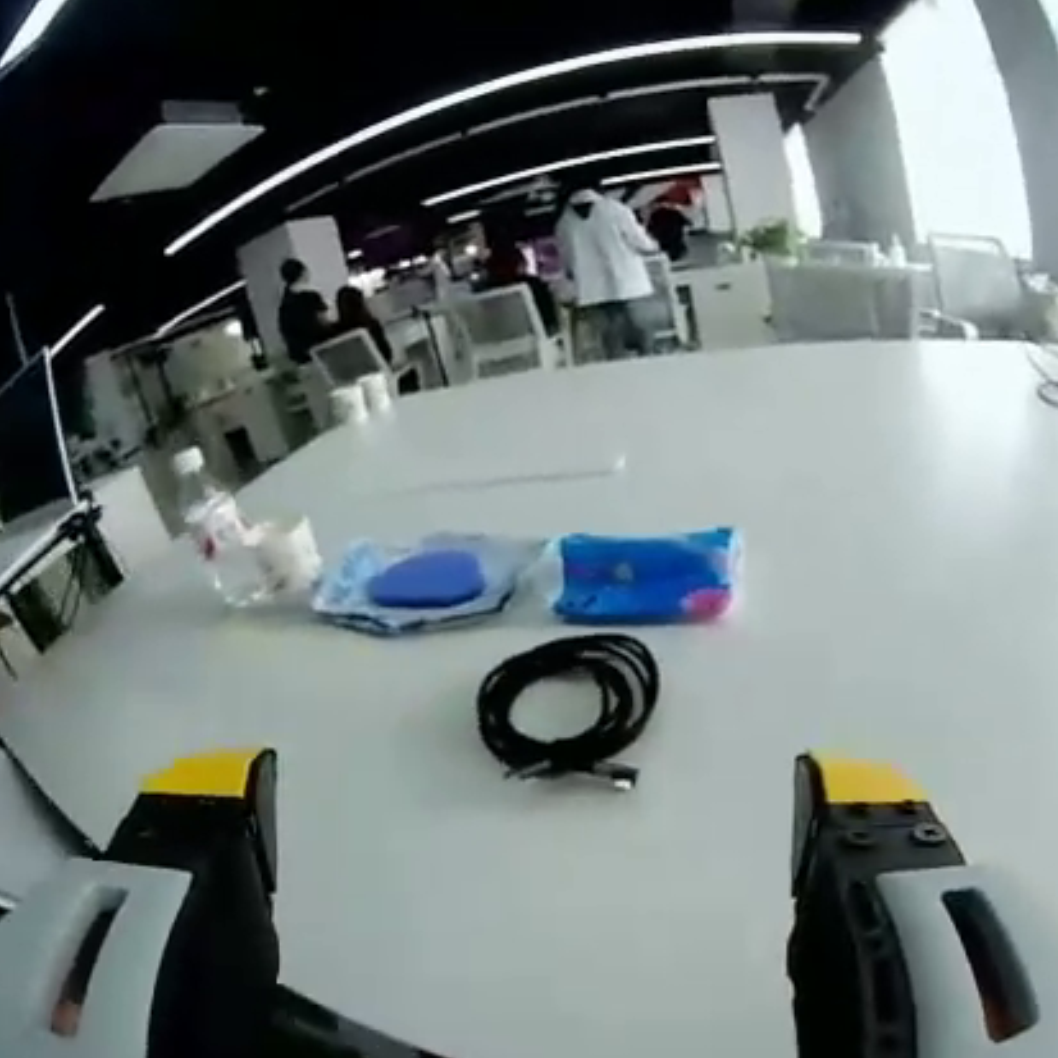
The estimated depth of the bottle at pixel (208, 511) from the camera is 481 mm.
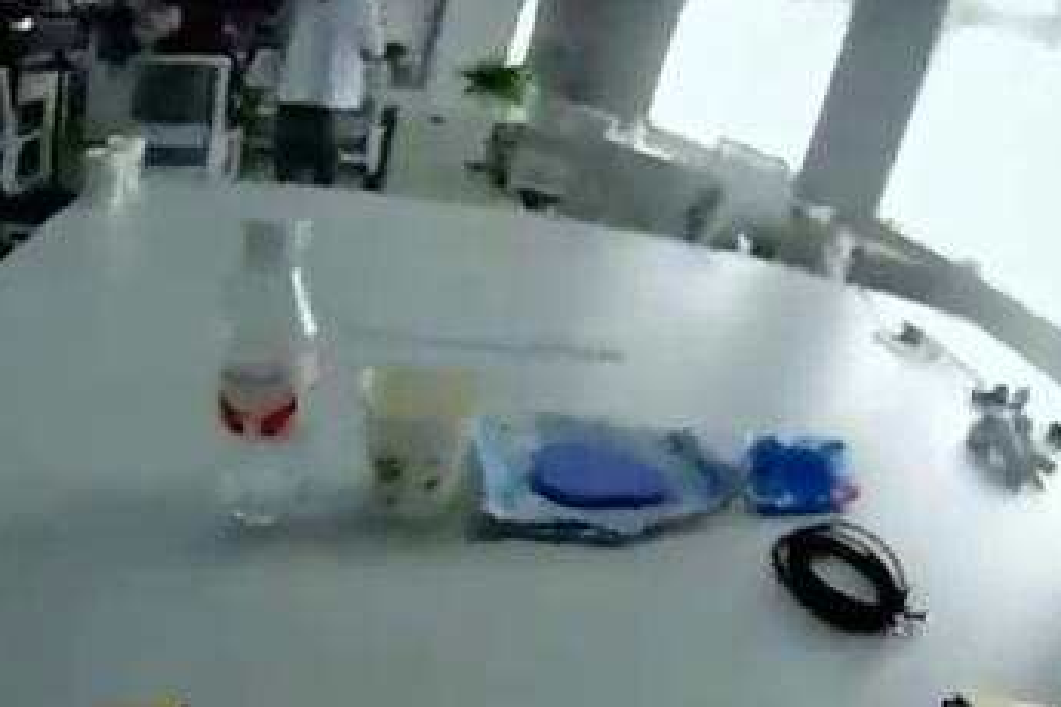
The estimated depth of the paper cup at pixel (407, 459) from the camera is 365 mm.
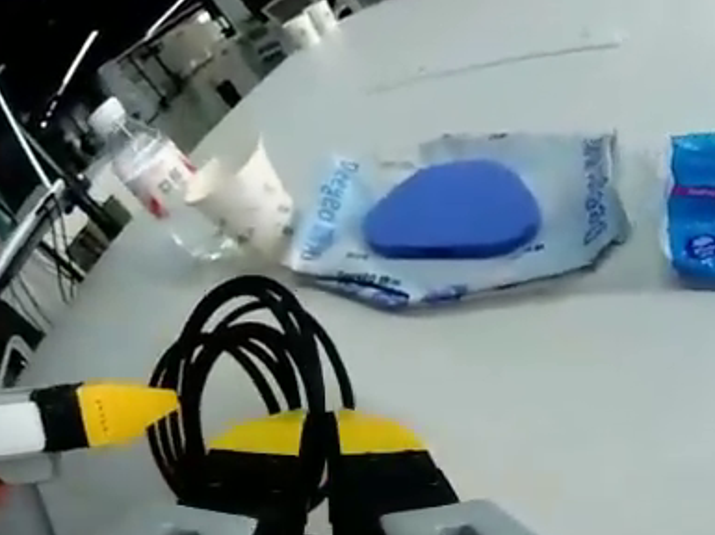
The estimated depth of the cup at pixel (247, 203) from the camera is 265 mm.
